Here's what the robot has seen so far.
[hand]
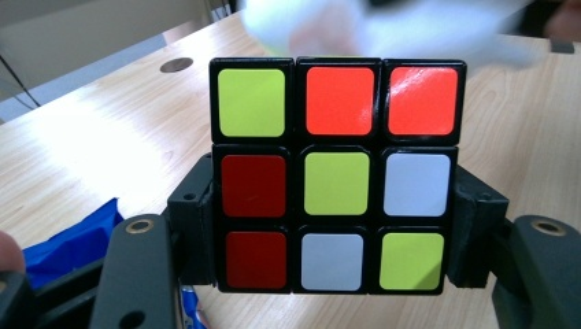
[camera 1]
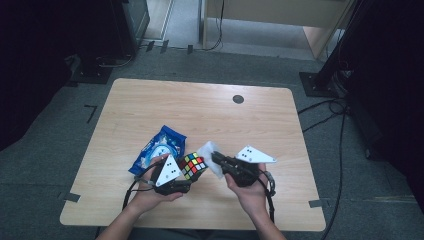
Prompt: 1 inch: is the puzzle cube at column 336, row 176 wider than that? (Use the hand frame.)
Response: Yes.

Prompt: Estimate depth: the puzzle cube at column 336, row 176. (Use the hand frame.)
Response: 3.1 inches.

